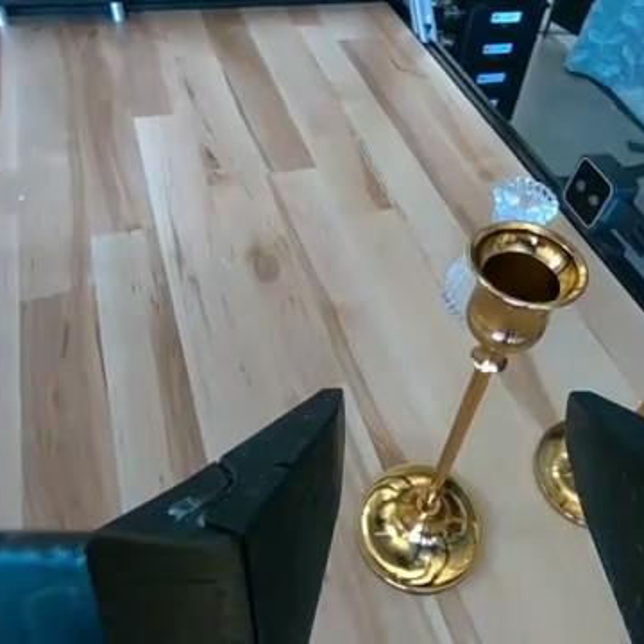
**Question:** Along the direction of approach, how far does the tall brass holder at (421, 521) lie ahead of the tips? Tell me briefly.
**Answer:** Something like 0.150 m.

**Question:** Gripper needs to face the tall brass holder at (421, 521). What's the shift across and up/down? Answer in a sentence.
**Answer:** The move is 0.003 m to the left and 0.139 m down.

